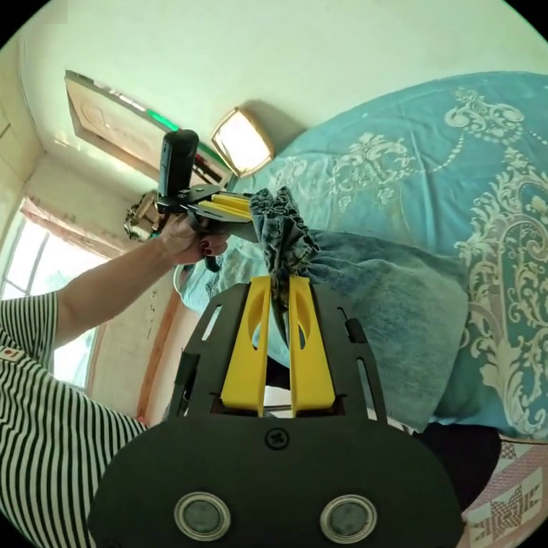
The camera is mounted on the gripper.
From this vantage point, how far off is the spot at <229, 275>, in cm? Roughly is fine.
71cm
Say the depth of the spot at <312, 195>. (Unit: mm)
657mm
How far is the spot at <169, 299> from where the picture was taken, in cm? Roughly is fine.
319cm
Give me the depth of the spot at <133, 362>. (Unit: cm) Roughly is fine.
281cm
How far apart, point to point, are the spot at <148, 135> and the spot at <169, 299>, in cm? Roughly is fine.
259cm
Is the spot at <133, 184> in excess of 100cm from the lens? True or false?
True
